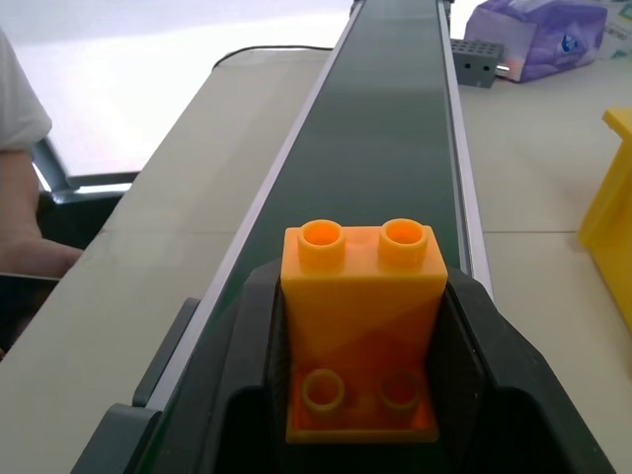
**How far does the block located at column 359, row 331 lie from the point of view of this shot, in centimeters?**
8.0

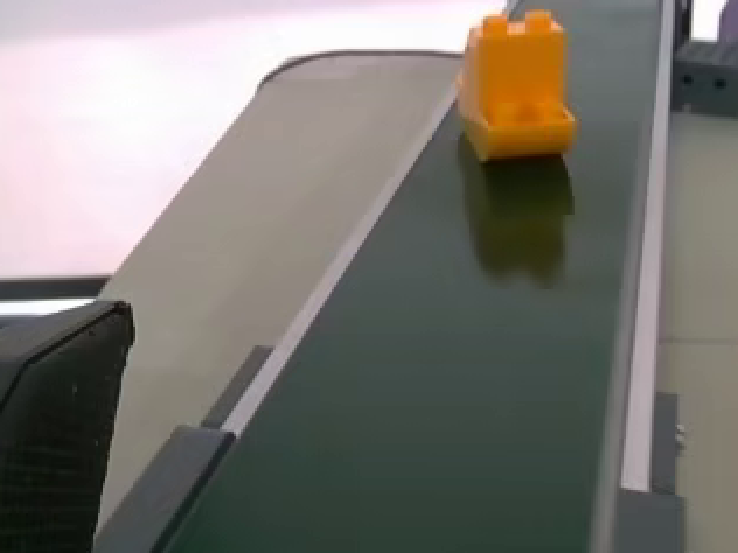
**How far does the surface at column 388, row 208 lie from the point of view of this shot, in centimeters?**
29.8

